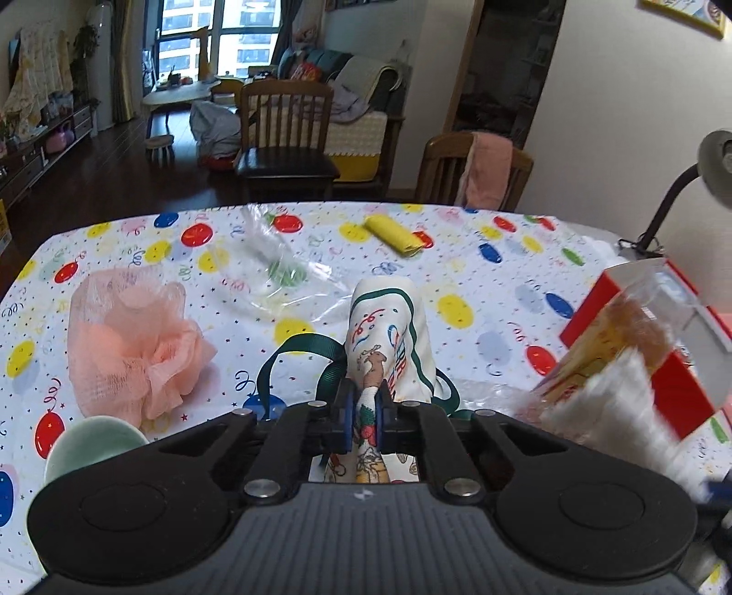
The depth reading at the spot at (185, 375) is 21.2 centimetres.
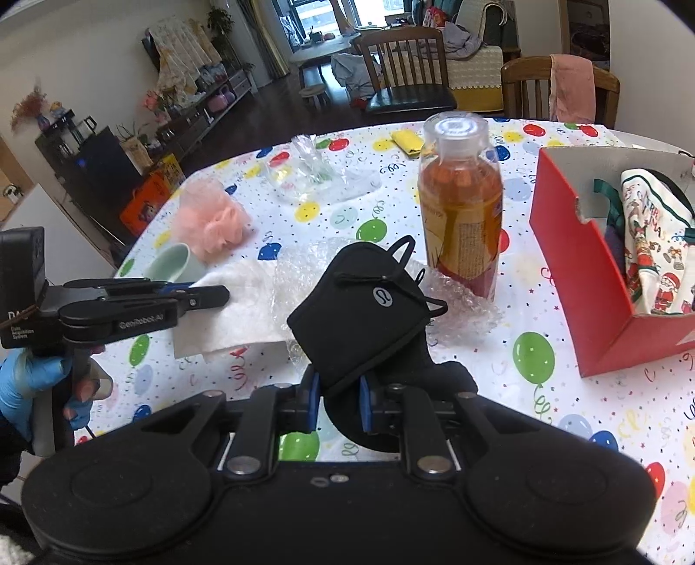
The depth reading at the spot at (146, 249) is 56.3 centimetres.
